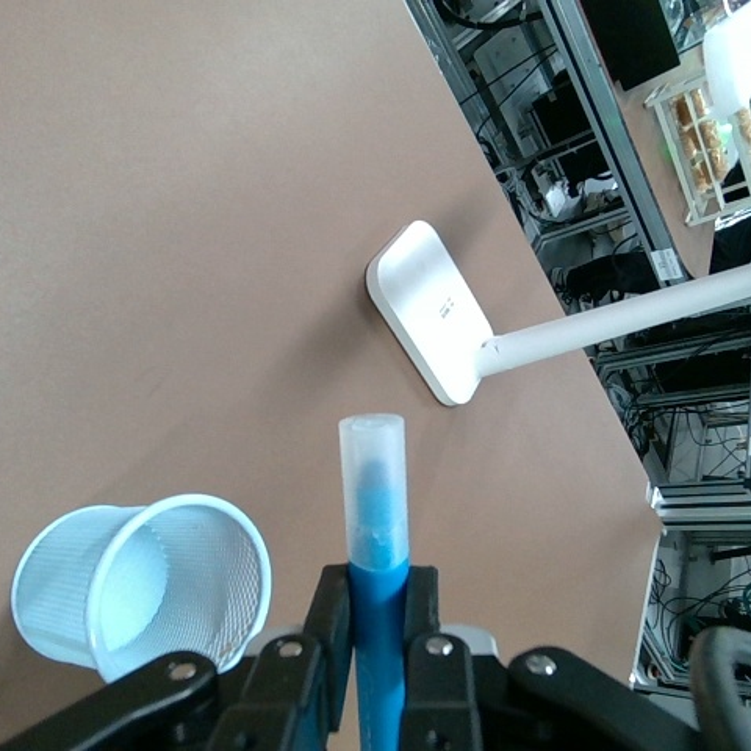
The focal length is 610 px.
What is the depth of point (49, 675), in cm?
30.6
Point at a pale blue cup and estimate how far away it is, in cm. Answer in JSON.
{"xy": [150, 593], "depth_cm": 34.4}
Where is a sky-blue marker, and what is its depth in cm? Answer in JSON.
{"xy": [377, 629], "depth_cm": 14.5}
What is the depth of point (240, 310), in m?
0.433
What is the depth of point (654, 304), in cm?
48.3
